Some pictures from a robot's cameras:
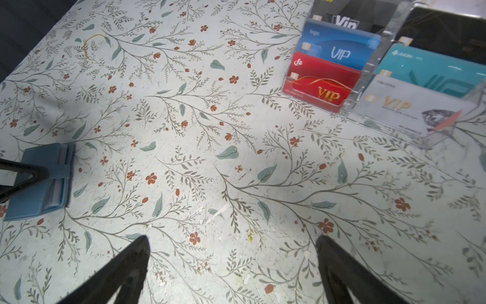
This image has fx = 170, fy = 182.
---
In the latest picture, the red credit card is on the right.
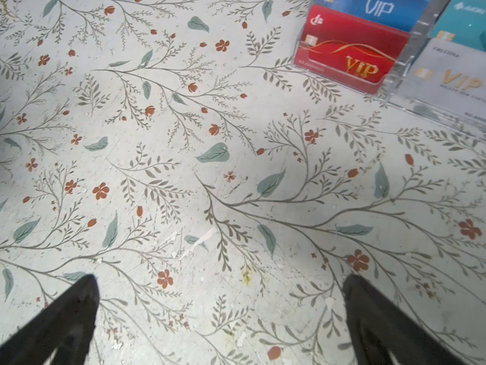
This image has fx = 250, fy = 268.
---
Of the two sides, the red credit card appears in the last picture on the right.
